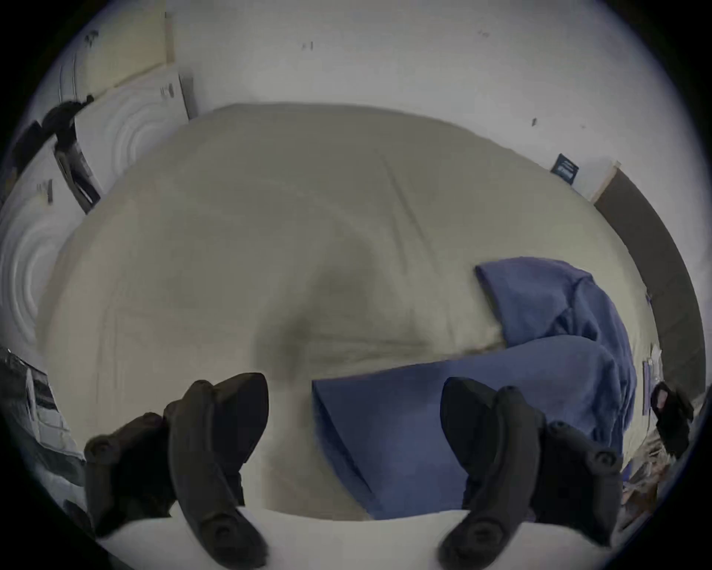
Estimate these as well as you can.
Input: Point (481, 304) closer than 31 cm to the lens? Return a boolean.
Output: true
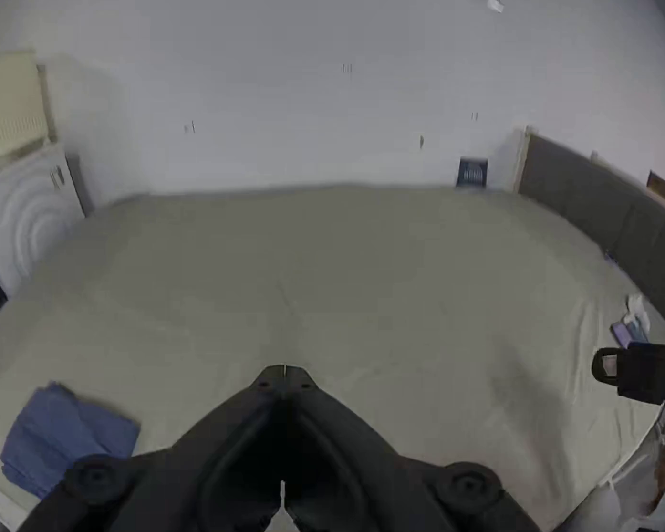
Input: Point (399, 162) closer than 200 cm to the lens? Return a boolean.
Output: true
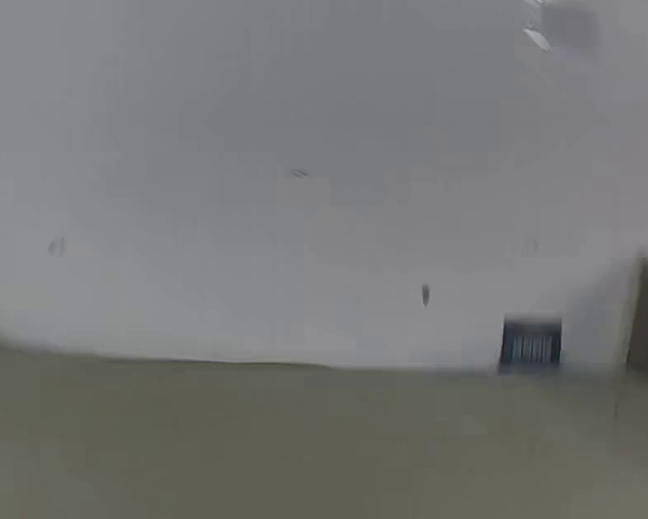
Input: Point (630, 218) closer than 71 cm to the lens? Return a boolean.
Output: false
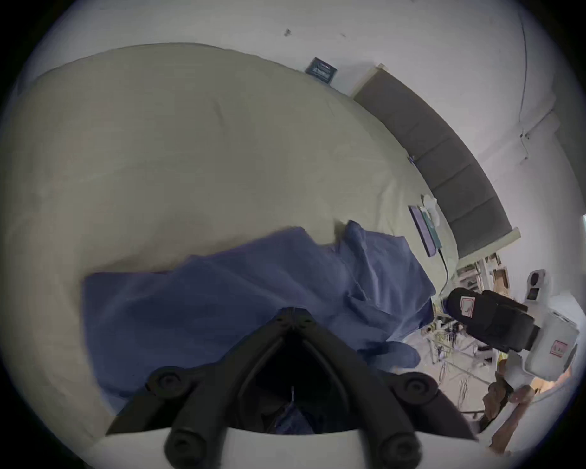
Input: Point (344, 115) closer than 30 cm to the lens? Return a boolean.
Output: false
